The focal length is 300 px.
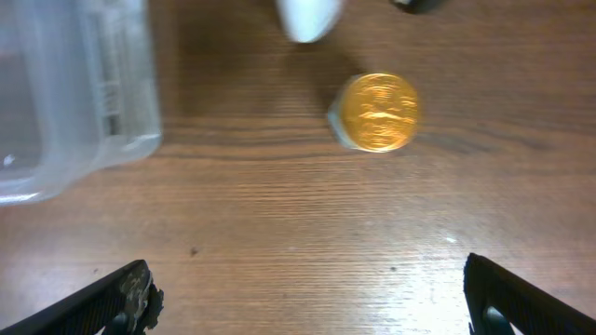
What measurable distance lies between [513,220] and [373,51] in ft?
0.489

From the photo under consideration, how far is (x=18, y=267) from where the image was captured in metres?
0.214

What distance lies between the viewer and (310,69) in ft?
0.646

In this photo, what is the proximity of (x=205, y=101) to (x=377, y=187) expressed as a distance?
128 millimetres

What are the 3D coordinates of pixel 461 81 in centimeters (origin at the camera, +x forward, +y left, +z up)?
(19.6, -10.9, 5.6)

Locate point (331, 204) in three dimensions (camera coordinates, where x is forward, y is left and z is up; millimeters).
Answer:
(205, -24, -26)

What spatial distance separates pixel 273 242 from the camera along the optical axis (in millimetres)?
209

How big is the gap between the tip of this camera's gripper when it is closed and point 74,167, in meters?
0.091

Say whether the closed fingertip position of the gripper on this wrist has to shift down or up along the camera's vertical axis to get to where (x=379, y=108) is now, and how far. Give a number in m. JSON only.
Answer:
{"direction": "up", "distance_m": 0.063}

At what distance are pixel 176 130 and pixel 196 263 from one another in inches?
3.67

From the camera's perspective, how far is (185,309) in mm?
215

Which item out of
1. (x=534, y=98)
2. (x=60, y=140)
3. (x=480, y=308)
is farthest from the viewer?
(x=534, y=98)

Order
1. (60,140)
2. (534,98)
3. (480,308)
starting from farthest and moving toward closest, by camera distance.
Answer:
(534,98) > (60,140) > (480,308)

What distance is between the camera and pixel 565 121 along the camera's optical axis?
7.80 inches

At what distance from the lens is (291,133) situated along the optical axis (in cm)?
20.1

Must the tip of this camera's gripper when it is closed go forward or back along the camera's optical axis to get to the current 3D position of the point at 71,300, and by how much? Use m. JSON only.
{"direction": "back", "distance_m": 0.030}

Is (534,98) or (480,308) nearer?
(480,308)

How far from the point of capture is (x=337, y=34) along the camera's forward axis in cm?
19.4

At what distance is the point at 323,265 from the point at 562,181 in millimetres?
172

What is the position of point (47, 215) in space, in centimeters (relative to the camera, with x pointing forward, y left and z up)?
(21.0, 17.3, -3.4)

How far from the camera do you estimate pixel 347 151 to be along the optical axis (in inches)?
7.95

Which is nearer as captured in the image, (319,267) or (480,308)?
(480,308)

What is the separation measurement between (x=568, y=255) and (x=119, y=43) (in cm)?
30.9

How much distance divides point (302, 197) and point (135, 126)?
10.9cm

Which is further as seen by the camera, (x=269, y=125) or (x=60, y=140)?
(x=269, y=125)

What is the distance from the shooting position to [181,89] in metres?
0.199

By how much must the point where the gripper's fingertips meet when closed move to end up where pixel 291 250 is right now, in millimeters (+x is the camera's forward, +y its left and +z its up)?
(114, 3, -24)
